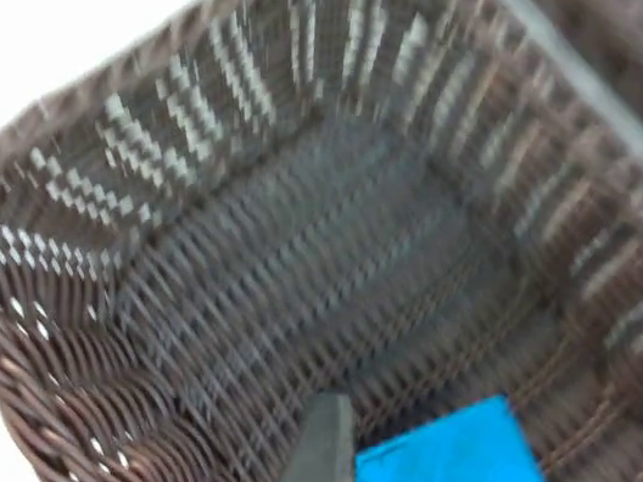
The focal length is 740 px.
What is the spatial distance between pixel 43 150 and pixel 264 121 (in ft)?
0.263

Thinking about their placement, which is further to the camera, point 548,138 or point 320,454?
point 548,138

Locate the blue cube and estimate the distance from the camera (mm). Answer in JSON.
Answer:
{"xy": [451, 466], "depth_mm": 203}

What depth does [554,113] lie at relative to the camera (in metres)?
0.231

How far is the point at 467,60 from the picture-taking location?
0.248 meters

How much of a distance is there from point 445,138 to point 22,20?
17.9cm

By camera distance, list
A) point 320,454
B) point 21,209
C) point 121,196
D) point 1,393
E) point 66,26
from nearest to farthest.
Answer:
point 320,454
point 1,393
point 21,209
point 121,196
point 66,26

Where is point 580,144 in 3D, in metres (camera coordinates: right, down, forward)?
(0.078, -0.029, 0.228)

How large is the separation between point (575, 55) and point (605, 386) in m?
0.121

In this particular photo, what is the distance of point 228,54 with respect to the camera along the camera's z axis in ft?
0.803

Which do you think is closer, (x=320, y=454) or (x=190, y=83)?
(x=320, y=454)

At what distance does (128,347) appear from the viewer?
0.849ft

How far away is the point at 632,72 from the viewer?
244 mm

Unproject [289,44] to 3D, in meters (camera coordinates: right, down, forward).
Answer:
(-0.011, -0.068, 0.257)

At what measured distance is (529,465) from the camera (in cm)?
20.5

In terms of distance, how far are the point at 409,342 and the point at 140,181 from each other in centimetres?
10.9

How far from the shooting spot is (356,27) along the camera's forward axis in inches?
10.33

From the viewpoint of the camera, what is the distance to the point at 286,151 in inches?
10.91
